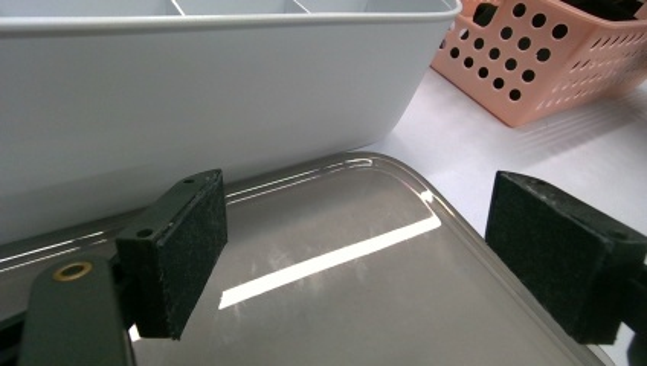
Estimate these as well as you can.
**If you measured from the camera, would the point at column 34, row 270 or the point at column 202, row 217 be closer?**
the point at column 202, row 217

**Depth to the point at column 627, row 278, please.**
2.5 inches

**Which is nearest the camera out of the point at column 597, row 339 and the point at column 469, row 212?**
the point at column 597, row 339

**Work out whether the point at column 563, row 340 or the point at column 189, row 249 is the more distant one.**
the point at column 563, row 340

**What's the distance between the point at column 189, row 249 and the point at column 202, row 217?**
0.4 inches

